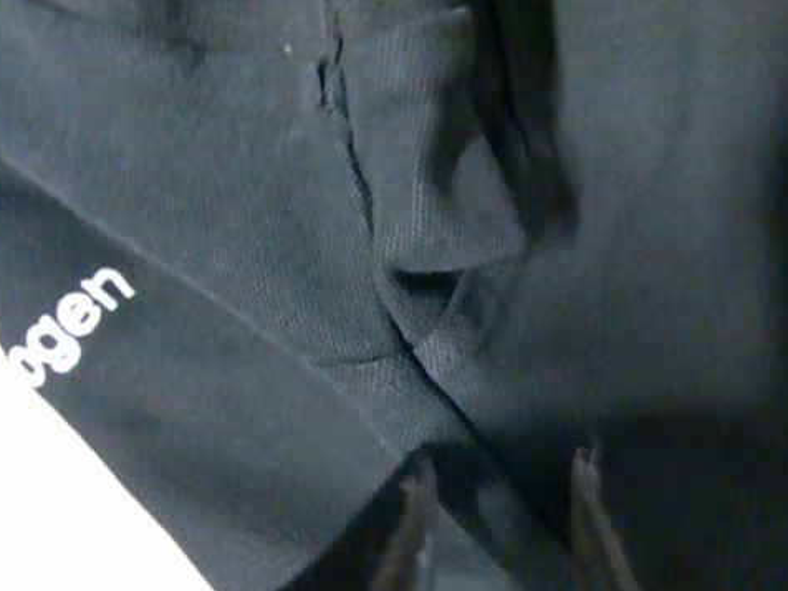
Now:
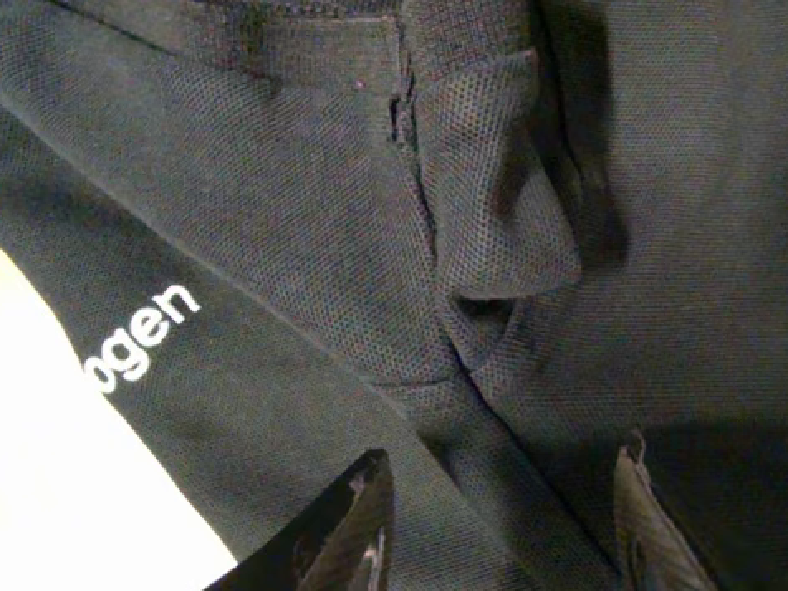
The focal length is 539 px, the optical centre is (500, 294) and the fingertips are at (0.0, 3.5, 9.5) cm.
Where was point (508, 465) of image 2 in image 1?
[462, 444]
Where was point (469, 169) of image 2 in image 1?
[400, 134]
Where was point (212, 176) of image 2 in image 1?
[132, 150]
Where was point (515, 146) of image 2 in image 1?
[449, 109]
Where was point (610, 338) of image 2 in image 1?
[560, 312]
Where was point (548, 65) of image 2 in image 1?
[490, 28]
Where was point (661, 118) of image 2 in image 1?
[609, 83]
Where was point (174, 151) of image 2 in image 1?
[90, 124]
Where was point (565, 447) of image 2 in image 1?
[514, 424]
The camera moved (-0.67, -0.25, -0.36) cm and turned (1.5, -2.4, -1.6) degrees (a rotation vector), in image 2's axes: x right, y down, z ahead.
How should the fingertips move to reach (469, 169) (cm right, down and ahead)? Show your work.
Same point in image 1: (400, 134)
Lens distortion: small
Corrected for the turn = (400, 134) rotated by (-1.5, 2.4, 1.6) degrees = (428, 148)
Parallax in x = 428 - 469 = -41 px
Pixels from centre = 428 - 500 = -72 px
Depth = (focal length × move right - pixels from centre × move ahead) / parallax = (539 × (-0.67) - (-72) × (-0.36)) / (-41) = (-361.13 - 25.92) / (-41) = -387.05 / (-41) = 9.4 cm
Right of the camera = (x - centre x) × depth / focal length = (469 - 500) × 9.4 / 539 = -0.5 cm
Down from the camera = (y - centre y) × depth / focal length = (169 - 294) × 9.4 / 539 = -2.2 cm
From the fingertips = (right, down, depth) - fingertips = (-0.5, -2.2, 9.4) - (0.0, 3.5, 9.5) = (-0.5, -5.7, -0.1) cm
If I closed now, would that point be between the fingertips? no
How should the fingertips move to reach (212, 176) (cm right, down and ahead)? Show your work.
Same point in image 1: (132, 150)
Lens distortion: small
Corrected for the turn = (132, 150) rotated by (-1.5, 2.4, 1.6) degrees = (170, 159)
Parallax in x = 170 - 212 = -42 px
Pixels from centre = 170 - 500 = -330 px
Depth = (focal length × move right - pixels from centre × move ahead) / parallax = (539 × (-0.67) - (-330) × (-0.36)) / (-42) = (-361.13 - 118.8) / (-42) = -479.93 / (-42) = 11.4 cm
Right of the camera = (x - centre x) × depth / focal length = (212 - 500) × 11.4 / 539 = -6.1 cm
Down from the camera = (y - centre y) × depth / focal length = (176 - 294) × 11.4 / 539 = -2.5 cm
From the fingertips = (right, down, depth) - fingertips = (-6.1, -2.5, 11.4) - (0.0, 3.5, 9.5) = (-6.1, -6.0, 1.9) cm
If I closed now, would that point be between the fingertips? no
